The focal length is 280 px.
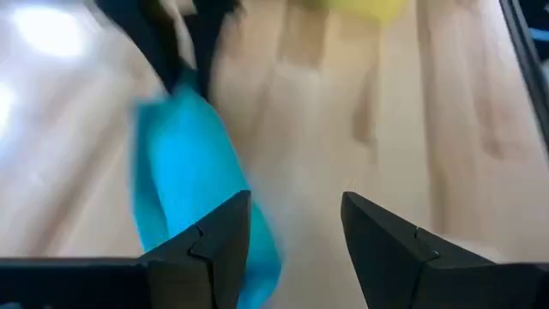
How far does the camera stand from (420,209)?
0.598 ft

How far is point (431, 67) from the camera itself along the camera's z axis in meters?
0.24

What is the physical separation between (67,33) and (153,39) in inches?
5.29

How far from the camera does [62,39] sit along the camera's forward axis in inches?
8.89

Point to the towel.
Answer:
[184,185]

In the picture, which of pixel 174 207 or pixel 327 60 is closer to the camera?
pixel 174 207

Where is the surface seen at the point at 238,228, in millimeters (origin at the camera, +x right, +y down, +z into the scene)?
(-11, 21, 80)

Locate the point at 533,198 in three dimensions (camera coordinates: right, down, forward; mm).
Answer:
(180, 29, 193)

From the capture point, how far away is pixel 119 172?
0.18 meters

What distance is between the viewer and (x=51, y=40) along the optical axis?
0.22m

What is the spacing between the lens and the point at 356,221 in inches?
3.58

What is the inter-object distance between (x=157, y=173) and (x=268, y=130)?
0.08 m

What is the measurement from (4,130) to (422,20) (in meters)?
0.36

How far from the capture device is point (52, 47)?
22.1 cm

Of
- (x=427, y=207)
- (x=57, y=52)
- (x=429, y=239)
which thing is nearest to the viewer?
(x=429, y=239)

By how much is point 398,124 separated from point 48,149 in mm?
246

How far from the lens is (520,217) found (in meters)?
0.19

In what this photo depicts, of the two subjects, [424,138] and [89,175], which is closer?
[89,175]
